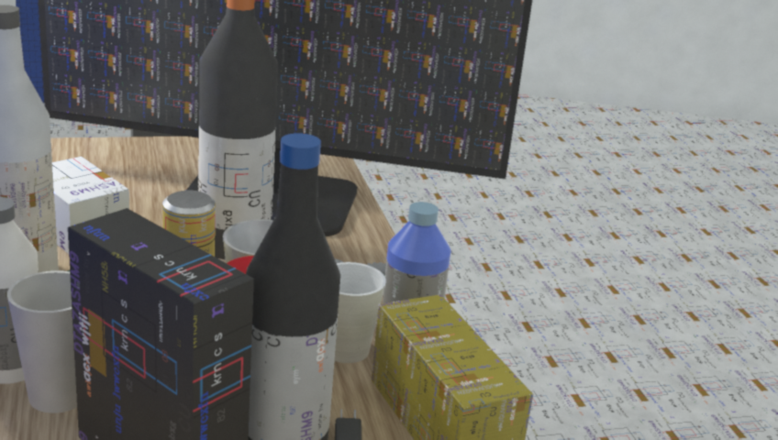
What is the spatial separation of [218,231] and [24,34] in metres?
2.910

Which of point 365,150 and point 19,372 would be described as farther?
point 365,150

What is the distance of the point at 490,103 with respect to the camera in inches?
50.22

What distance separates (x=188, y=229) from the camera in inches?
40.85

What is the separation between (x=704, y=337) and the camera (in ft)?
9.106

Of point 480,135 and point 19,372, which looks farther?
point 480,135

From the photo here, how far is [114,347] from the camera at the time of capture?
818 millimetres

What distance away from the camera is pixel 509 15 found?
1226 mm

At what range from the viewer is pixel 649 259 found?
10.404ft

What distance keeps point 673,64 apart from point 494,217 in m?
1.529

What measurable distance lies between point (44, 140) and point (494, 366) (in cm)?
52.8

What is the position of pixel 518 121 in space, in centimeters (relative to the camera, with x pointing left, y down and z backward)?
(-53.4, -40.5, -421.2)

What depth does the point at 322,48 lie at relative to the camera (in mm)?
1275

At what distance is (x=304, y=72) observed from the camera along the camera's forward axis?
4.238 ft

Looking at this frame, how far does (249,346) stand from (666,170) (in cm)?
329.9

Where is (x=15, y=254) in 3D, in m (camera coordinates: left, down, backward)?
(0.336, 0.031, -0.922)

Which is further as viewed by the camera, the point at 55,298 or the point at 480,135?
the point at 480,135

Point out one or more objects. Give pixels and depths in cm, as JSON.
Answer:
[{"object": "cup", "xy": [45, 338], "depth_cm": 88.8}]
